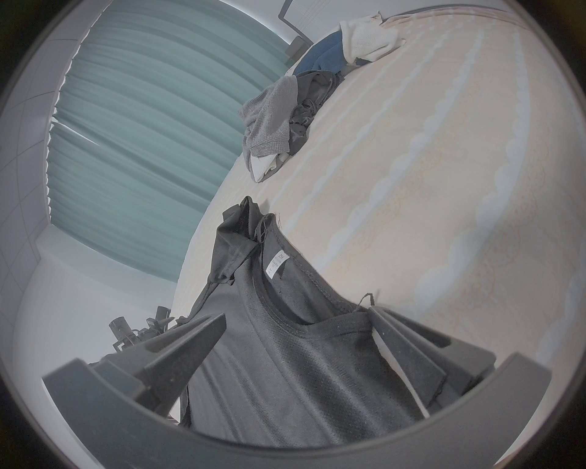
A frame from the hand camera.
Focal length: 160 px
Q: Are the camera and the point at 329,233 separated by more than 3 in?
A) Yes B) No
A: A
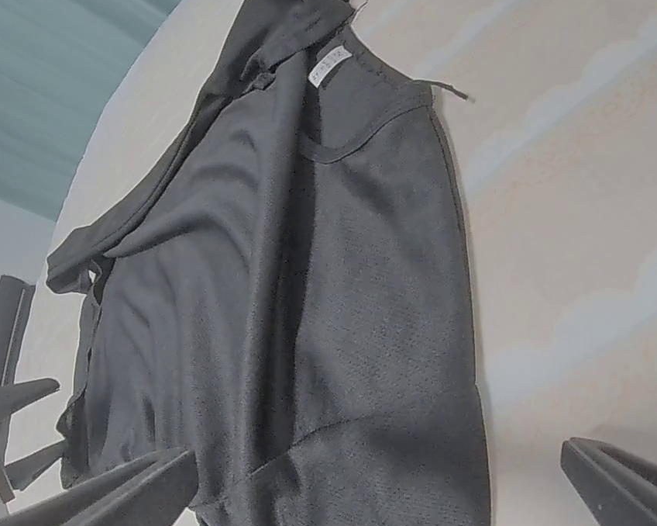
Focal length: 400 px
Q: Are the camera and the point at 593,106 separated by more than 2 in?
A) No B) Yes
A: B
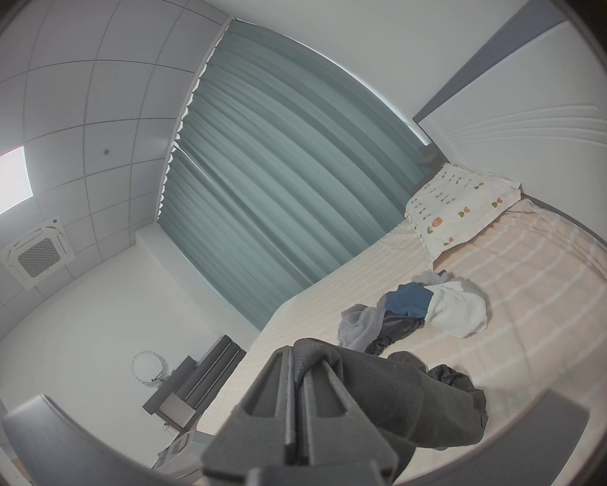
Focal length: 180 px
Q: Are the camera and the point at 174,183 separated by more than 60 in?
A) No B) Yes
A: B
